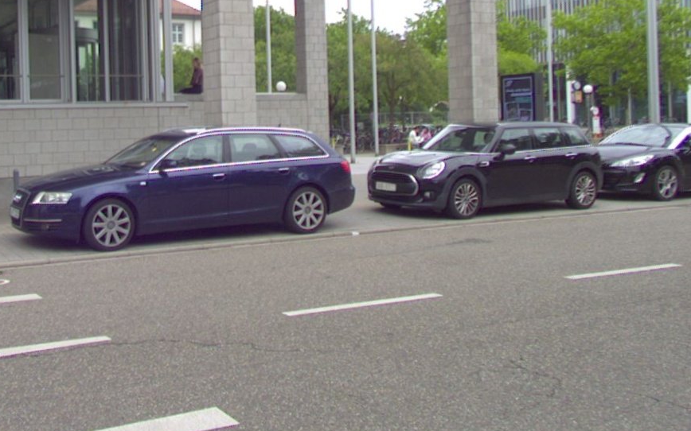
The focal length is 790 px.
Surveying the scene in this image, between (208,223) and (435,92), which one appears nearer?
(208,223)

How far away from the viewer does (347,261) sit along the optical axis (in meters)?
9.68

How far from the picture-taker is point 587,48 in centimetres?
5317

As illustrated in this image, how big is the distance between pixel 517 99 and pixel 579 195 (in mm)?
8328

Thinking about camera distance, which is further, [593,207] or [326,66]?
[326,66]

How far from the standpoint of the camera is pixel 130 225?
31.0ft

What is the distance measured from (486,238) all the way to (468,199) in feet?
3.72

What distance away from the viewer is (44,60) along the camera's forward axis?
1456 cm

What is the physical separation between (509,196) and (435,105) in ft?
99.1

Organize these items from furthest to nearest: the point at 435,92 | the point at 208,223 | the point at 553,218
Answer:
the point at 435,92
the point at 553,218
the point at 208,223

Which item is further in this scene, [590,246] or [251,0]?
[251,0]

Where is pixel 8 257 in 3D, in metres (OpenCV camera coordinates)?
(-4.16, 0.56, 9.42)

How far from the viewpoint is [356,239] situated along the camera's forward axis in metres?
11.4

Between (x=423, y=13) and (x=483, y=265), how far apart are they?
56.6 metres

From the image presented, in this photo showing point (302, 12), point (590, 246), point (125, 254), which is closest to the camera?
point (125, 254)

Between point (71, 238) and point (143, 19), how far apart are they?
23.0ft

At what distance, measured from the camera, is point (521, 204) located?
13.4m

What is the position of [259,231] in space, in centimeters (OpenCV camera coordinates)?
(-113, 20, 1049)

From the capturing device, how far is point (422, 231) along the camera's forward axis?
40.7 ft

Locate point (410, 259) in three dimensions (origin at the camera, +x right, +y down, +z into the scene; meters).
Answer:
(0.71, 0.48, 9.78)

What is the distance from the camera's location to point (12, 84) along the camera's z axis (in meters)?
13.7

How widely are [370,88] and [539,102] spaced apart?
19.5 meters

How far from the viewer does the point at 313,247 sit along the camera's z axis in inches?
427
